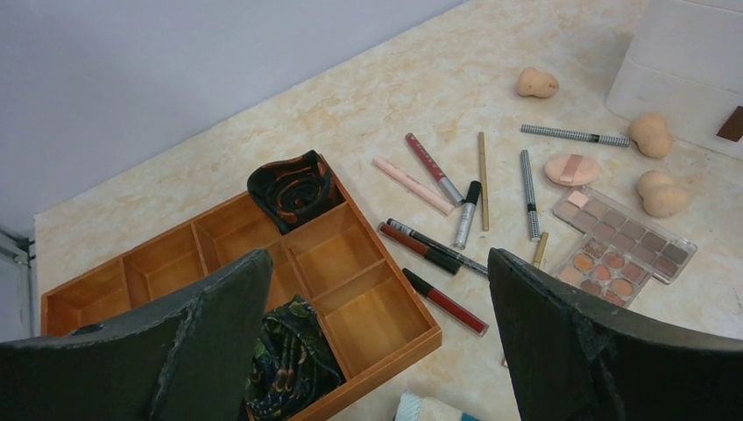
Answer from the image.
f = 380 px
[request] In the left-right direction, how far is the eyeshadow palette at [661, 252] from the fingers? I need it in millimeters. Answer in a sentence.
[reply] The horizontal offset in the image from the tool tip to the eyeshadow palette at [661, 252] is 292 millimeters to the right.
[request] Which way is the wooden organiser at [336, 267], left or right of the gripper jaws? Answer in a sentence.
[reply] In the photo, the wooden organiser at [336, 267] is found to the left of the gripper.
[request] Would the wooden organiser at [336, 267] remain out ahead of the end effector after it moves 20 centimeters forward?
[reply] no
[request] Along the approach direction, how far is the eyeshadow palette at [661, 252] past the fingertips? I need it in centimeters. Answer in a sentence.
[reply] Along the gripper's pointing direction, the eyeshadow palette at [661, 252] lies ahead of the fingertips by 13.5 centimeters.
